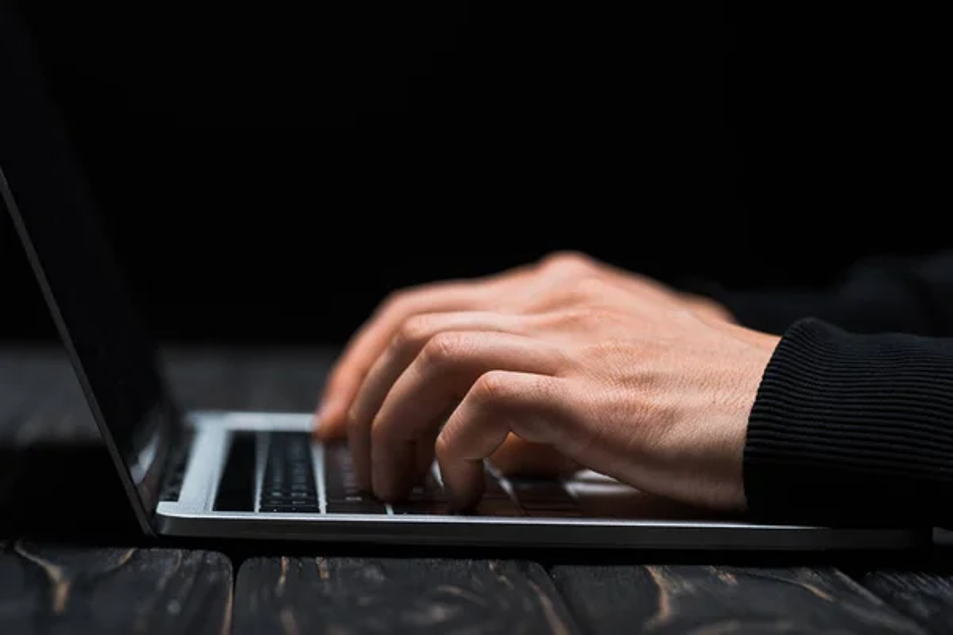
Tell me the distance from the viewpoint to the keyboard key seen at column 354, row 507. About 21 inches
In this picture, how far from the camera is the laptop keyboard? About 22 inches
